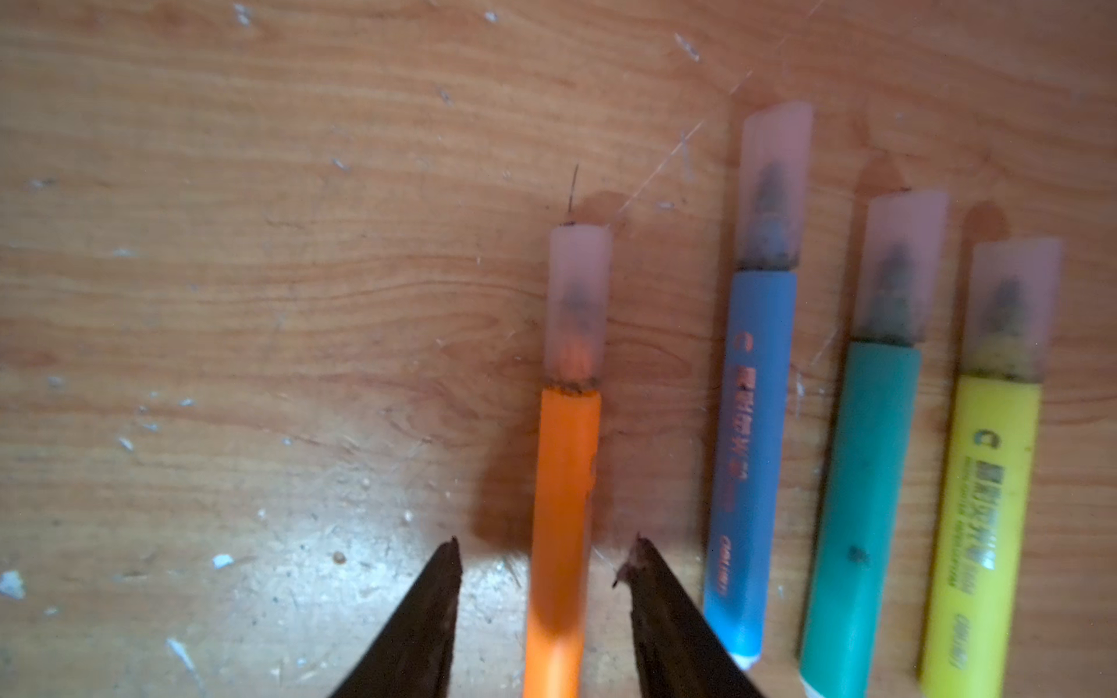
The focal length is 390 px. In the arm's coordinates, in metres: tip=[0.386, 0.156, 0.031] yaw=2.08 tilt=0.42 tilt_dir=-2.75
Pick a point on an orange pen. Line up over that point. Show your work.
Orange pen: at (560, 463)
Going straight down, the gripper lands at: (540, 551)
Gap right in the image ≈ 0.005 m
Gap up in the image ≈ 0.021 m
Image right, in the arm's axes = (cos(yaw), sin(yaw)) = (cos(2.08), sin(2.08)) = (-0.487, 0.873)
Image up, in the arm's axes = (-sin(yaw), cos(yaw)) = (-0.873, -0.487)
Move = gap right · image right + gap up · image up = 0.005 · (-0.487, 0.873) + 0.021 · (-0.873, -0.487) = (-0.021, -0.006) m
Goal = tip + move = (0.386, 0.156) + (-0.021, -0.006) = (0.365, 0.150) m
Distance to move = √((-0.021)² + (-0.006)²) = 0.022 m
Lined up before the move (within 0.02 m)? 0.022 ≥ 0.02, so no
